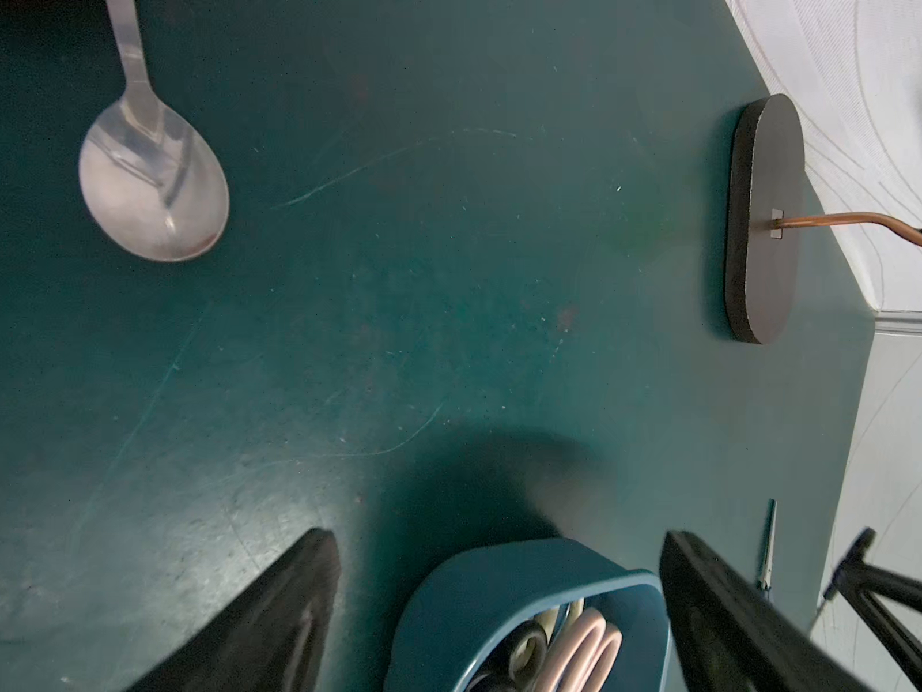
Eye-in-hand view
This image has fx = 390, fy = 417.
> What's the left-right and up-down distance between where the gripper is pointing and the steel spoon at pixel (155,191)?
left 4.1 in, then up 2.8 in
> For this image, determine the depth of the steel spoon.
about 4.5 in
